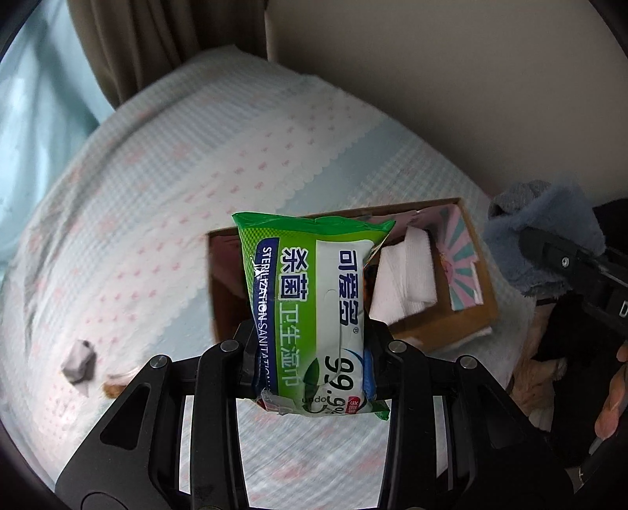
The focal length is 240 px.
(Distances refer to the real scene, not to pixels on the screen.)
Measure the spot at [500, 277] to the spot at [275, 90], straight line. 60.9 cm.
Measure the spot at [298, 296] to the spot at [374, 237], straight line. 4.0 cm.
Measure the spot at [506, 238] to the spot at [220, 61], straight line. 70.1 cm.
